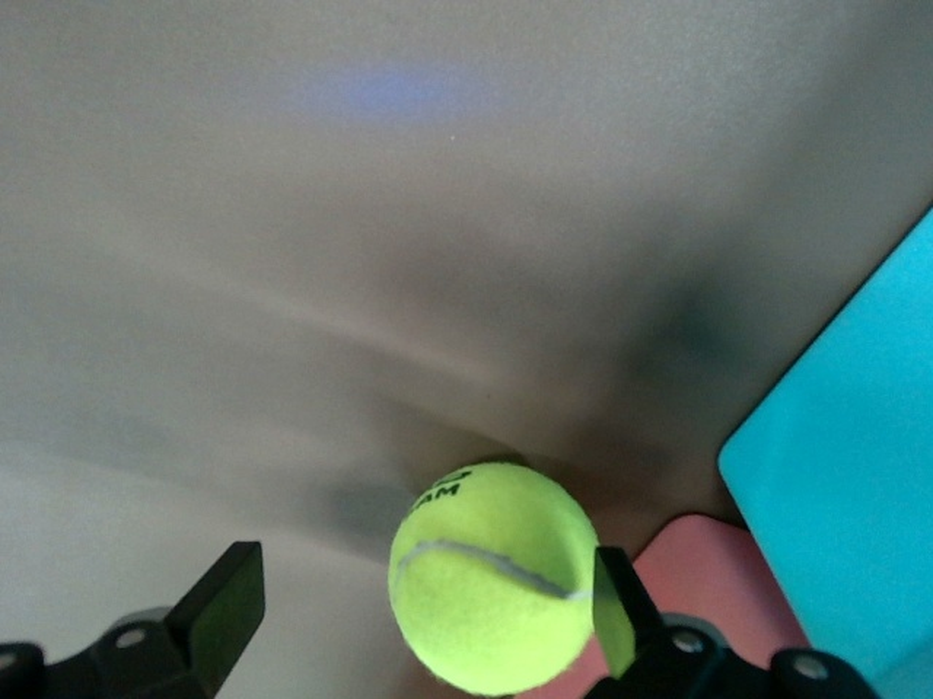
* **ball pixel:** (496, 575)
